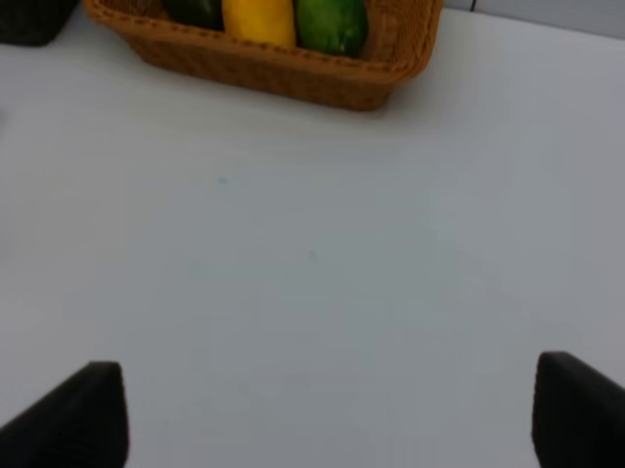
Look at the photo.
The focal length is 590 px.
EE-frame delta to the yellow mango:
Left by 5.3 cm, up by 5.4 cm, forward by 43.4 cm
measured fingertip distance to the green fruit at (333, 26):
43.6 cm
